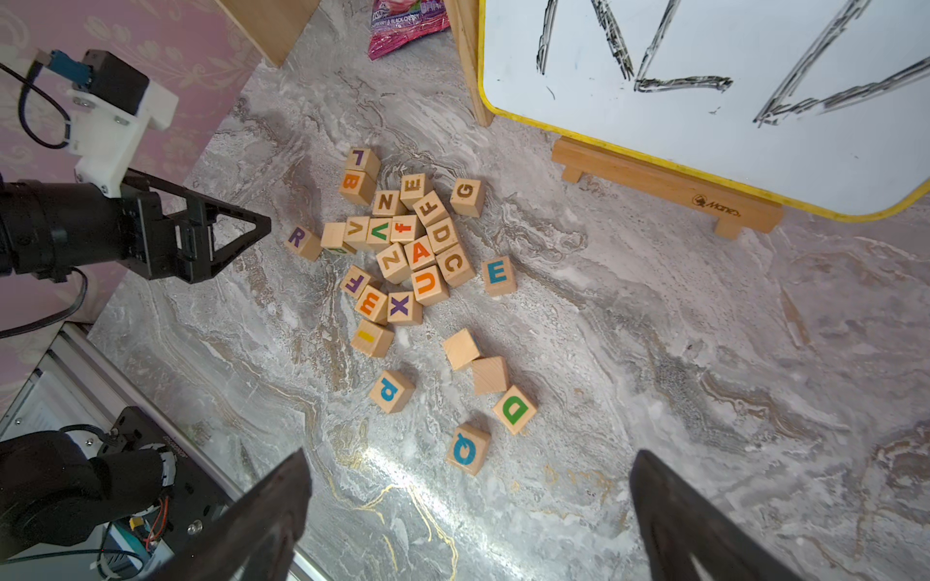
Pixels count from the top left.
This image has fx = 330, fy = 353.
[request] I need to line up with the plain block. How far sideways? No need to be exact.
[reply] 2 centimeters right.
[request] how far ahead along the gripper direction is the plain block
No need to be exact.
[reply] 18 centimeters.
